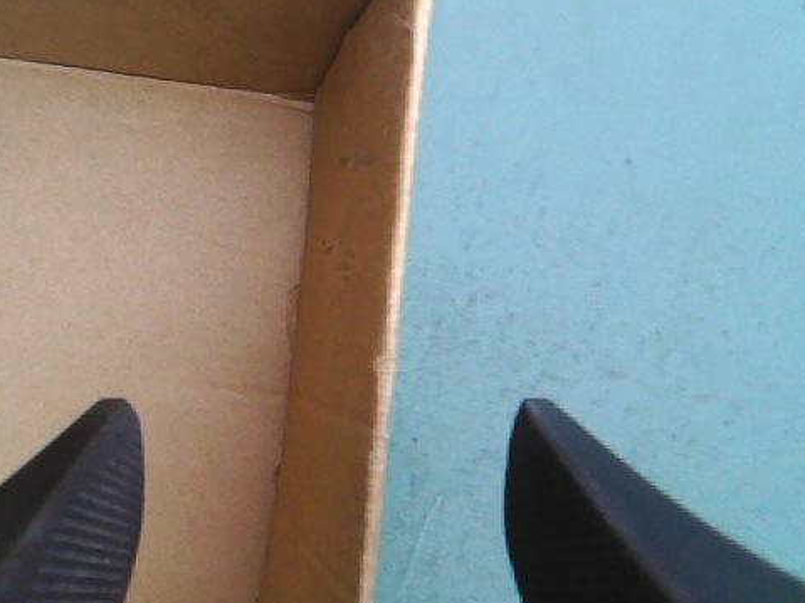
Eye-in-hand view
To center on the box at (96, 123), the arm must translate left.
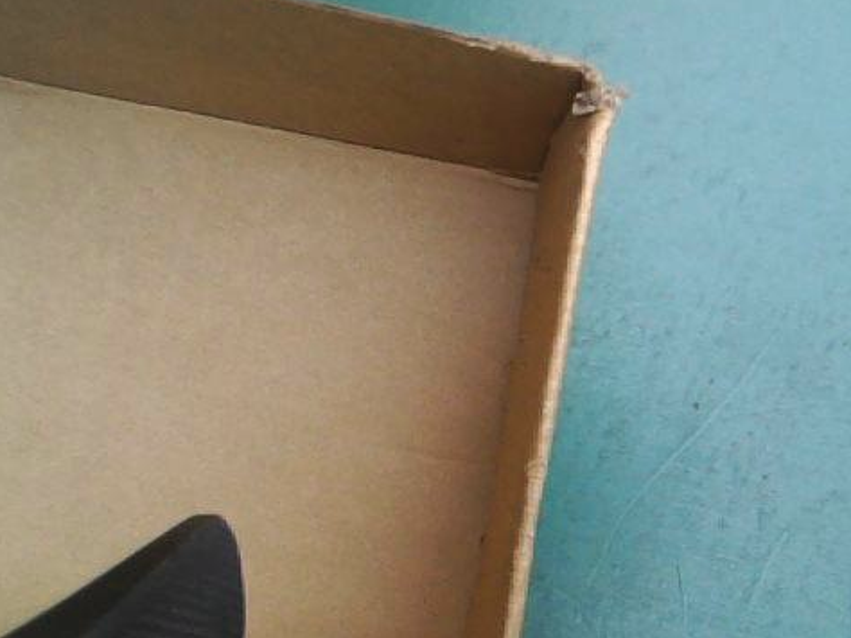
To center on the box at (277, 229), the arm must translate left.
